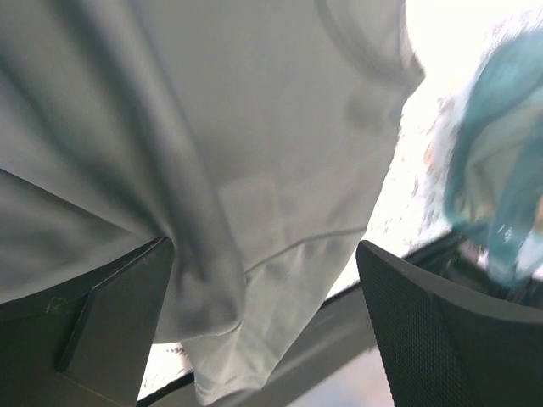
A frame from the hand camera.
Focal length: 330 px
Say how much deeper the spot at <385, 86> sits than the spot at <244, 83>. Tell me briefly. Something like 2.2 inches.
What's the depth of the spot at <265, 373> in this frame? Tell me briefly. Approximately 11.4 inches.
The spot at <280, 236> is less than 4 inches from camera, true? Return a boolean. false
Which would the camera see as farther away: the spot at <309, 179> or the spot at <131, 35>? Answer in a sentence. The spot at <309, 179> is more distant.
Need depth of the spot at <323, 41> from the camera. Answer in a sentence. The spot at <323, 41> sits about 7.1 inches away.
In the actual world, the spot at <309, 179> is how far from the spot at <131, 35>? Answer in a sentence. It's about 5.2 inches.
